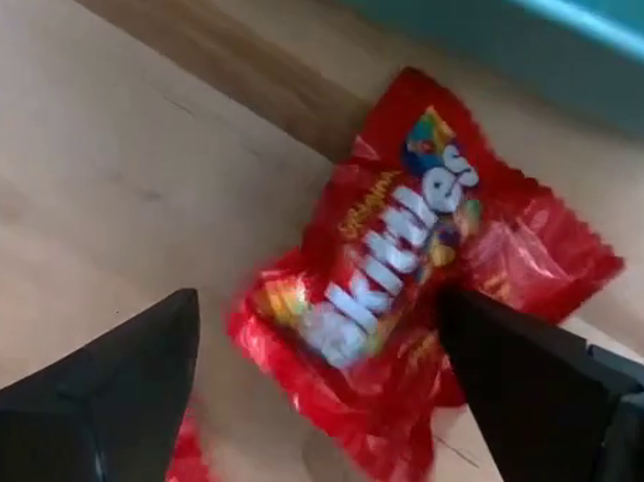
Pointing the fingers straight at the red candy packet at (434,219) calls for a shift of 2.0 centimeters right and 2.5 centimeters up.
